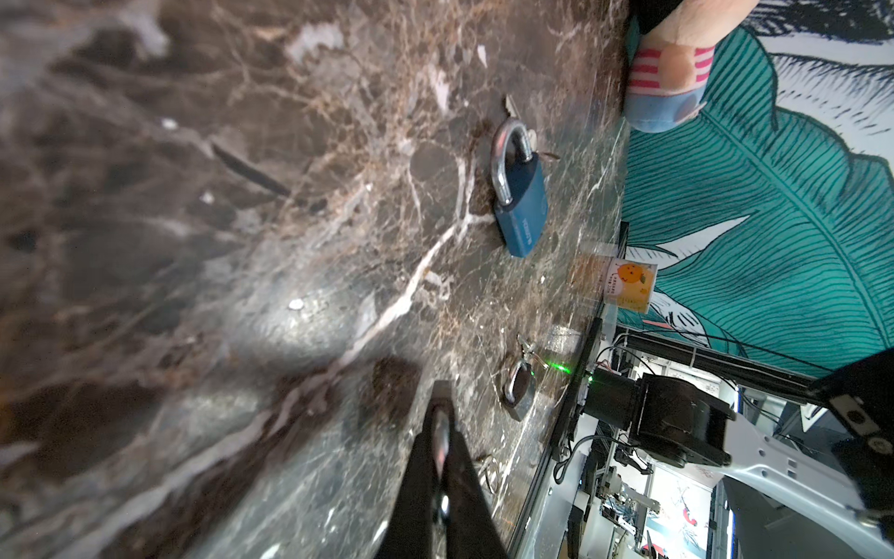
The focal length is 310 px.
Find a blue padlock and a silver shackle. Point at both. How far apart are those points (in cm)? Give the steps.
Blue padlock: pixel (519, 206), depth ≈ 14.6 cm
Silver shackle: pixel (513, 129), depth ≈ 13.4 cm
Offset in the image plane ≈ 2.9 cm
Depth offset = 14.6 - 13.4 = 1.2 cm
Straight-line distance = √(offset in the image plane² + depth offset²) = √(2.9² + 1.2²) = 3.1 cm
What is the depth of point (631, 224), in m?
0.586
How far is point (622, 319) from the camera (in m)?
0.743
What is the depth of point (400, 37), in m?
0.089
